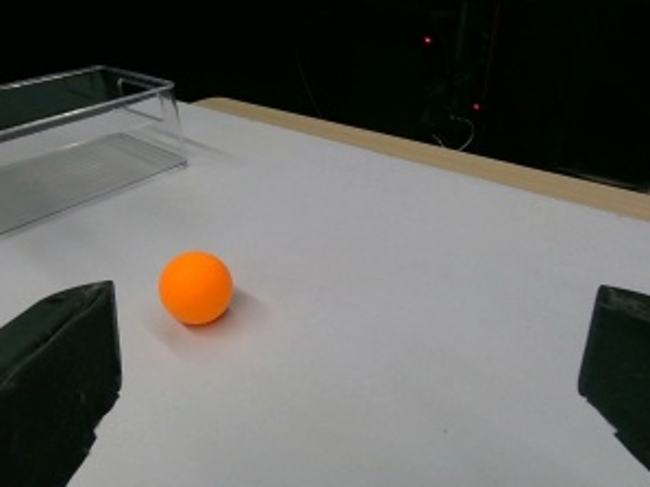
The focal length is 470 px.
What's the actual width across the ball in mm?
40

Depth reading at the tray in mm?
443

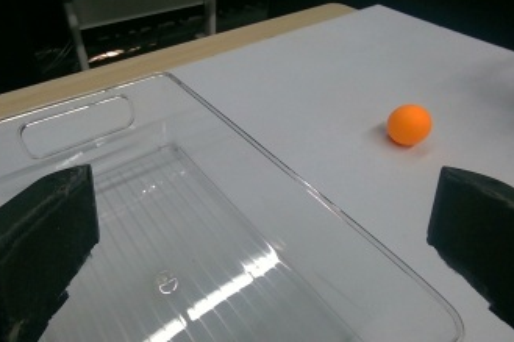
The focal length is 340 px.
Depth reading at the ball in mm?
318

